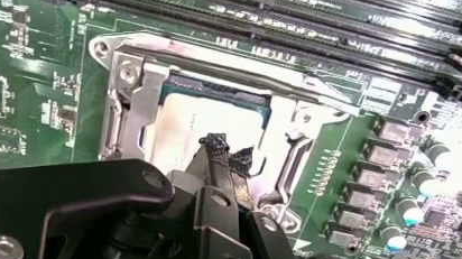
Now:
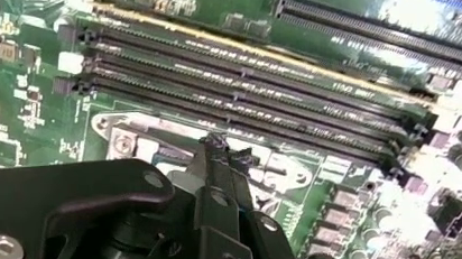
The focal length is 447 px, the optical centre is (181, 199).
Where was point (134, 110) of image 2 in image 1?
[139, 30]
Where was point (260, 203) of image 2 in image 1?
[292, 143]
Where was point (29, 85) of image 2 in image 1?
[14, 4]
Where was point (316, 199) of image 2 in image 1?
[357, 136]
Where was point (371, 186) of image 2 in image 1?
[424, 117]
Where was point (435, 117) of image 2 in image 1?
out of view
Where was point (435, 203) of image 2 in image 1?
out of view
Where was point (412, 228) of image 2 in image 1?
out of view
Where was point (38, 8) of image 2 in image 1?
out of view
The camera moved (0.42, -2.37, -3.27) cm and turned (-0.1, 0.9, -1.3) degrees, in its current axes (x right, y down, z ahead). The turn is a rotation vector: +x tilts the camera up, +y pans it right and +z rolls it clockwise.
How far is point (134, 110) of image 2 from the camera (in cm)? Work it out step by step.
Same point in image 1: (139, 30)
Lens distortion: small
Without the rotation = (139, 30) rotated by (0.1, -0.9, 1.3) degrees = (136, 28)
Disparity in y = 28 - 110 = -82 px
Pixels from centre = 28 - 199 = -171 px
Depth = (focal length × move down - pixels from centre × move ahead) / disparity = (447 × (-2.37) - (-171) × (-3.27)) / (-82) = (-1059.39 - 559.17) / (-82) = -1618.56 / (-82) = 19.7 cm
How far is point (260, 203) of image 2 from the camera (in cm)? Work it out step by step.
Same point in image 1: (292, 143)
Lens distortion: small
Without the rotation = (292, 143) rotated by (0.1, -0.9, 1.3) degrees = (286, 145)
Disparity in y = 145 - 203 = -58 px
Pixels from centre = 145 - 199 = -54 px
Depth = (focal length × move down - pixels from centre × move ahead) / disparity = (447 × (-2.37) - (-54) × (-3.27)) / (-58) = (-1059.39 - 176.58) / (-58) = -1235.97 / (-58) = 21.3 cm
